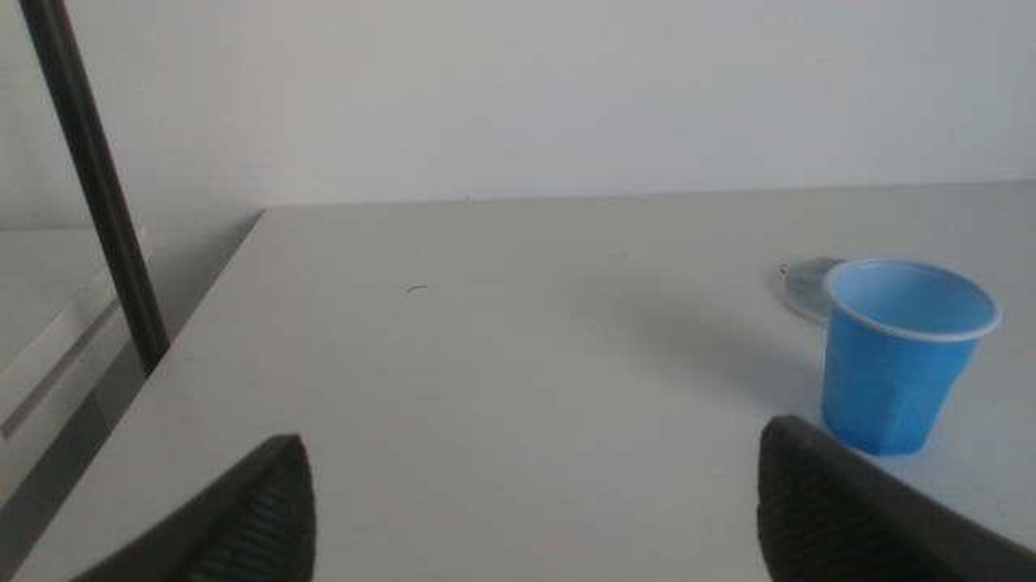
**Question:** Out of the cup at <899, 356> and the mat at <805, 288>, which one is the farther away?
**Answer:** the mat

